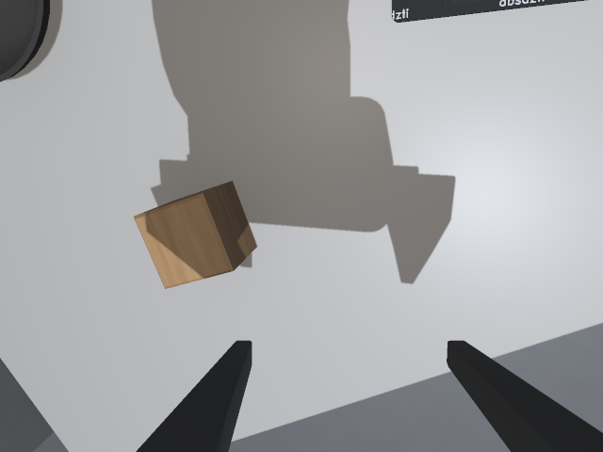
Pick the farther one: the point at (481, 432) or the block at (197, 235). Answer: point at (481, 432)
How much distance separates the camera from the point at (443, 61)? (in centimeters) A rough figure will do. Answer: 17
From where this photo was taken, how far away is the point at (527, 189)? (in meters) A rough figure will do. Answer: 0.18
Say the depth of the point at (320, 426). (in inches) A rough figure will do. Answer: 44
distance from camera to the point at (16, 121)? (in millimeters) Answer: 223
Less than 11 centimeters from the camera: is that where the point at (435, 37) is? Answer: No
